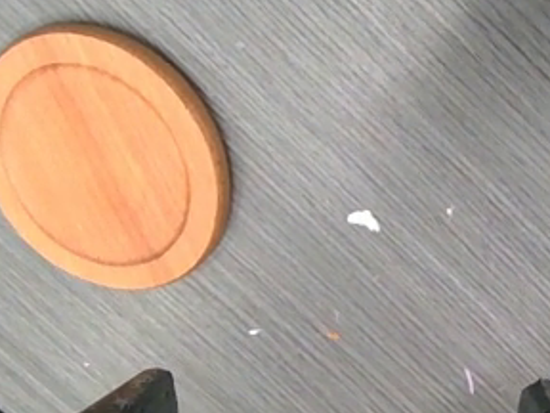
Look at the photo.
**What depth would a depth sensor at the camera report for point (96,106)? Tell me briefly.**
About 267 mm.

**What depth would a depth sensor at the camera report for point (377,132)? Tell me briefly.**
About 242 mm.

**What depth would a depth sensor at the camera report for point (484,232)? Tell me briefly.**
About 242 mm.

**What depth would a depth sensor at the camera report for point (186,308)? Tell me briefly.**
About 297 mm.

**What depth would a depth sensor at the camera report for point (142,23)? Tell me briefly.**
About 257 mm.

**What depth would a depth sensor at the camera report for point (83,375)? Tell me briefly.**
About 332 mm.

